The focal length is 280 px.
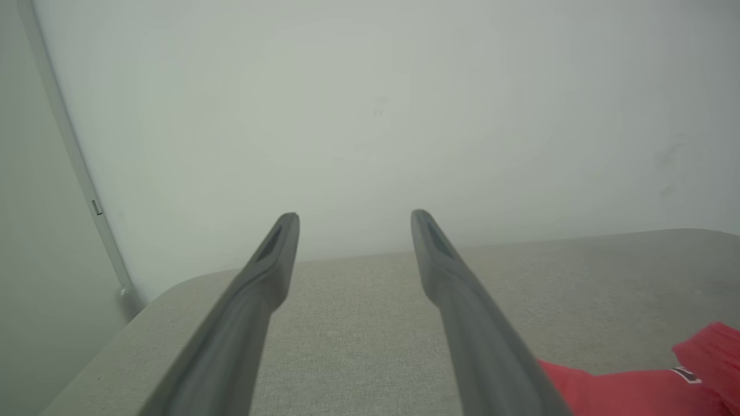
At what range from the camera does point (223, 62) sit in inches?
22.74

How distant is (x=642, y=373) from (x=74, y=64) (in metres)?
1.01

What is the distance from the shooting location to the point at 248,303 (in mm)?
70

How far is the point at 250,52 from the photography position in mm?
575

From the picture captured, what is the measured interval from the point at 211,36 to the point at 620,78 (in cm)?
90.4

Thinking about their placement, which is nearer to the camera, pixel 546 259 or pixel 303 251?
pixel 546 259

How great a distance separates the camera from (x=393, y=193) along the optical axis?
67.8 centimetres

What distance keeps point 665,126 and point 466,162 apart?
0.51 meters

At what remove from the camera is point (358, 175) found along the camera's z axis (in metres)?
0.66

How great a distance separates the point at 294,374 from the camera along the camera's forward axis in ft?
0.93

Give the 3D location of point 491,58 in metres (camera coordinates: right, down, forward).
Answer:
(0.260, -0.302, 0.604)

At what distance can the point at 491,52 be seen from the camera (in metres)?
0.60

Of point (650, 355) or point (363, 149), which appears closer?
point (650, 355)

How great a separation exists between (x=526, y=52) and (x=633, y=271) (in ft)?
1.55

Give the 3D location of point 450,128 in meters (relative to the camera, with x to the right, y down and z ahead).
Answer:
(0.180, -0.159, 0.642)

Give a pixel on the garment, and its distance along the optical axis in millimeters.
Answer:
(665, 381), 215 millimeters

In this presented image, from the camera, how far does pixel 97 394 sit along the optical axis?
285mm

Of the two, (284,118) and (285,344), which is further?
(284,118)
